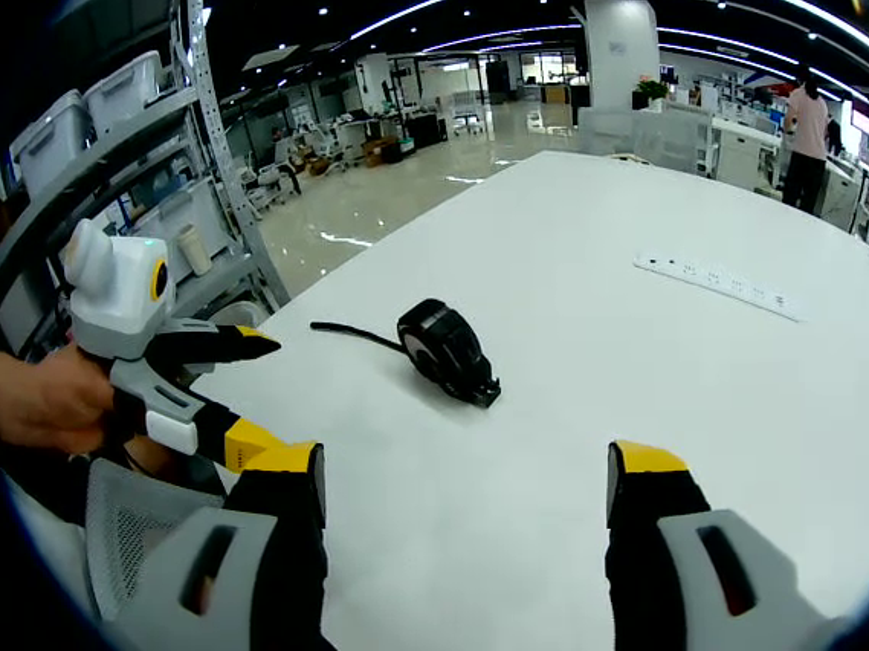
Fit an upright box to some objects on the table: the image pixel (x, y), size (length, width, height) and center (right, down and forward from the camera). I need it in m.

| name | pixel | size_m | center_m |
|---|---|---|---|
| black tape measure | [436, 338] | [0.167, 0.051, 0.083] | [-0.023, 0.028, 0.315] |

